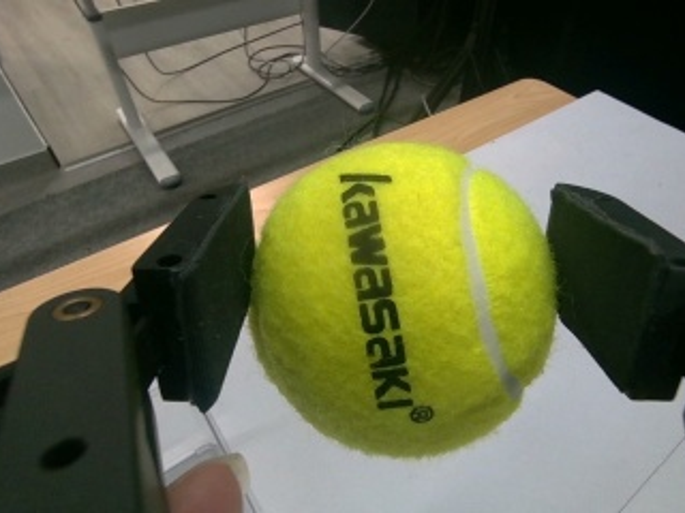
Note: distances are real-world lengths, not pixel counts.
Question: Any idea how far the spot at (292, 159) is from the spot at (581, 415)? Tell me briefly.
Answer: Straight line: 151.5 cm.

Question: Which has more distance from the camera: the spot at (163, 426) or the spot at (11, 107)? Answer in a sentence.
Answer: The more distant is the spot at (11, 107).

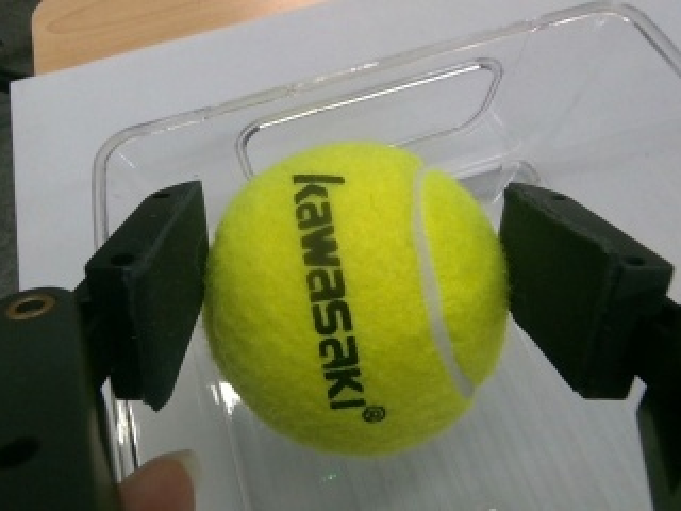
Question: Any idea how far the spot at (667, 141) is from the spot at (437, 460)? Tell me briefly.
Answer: Straight line: 16.8 cm.

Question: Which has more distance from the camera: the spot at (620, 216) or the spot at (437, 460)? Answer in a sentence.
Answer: The more distant is the spot at (620, 216).

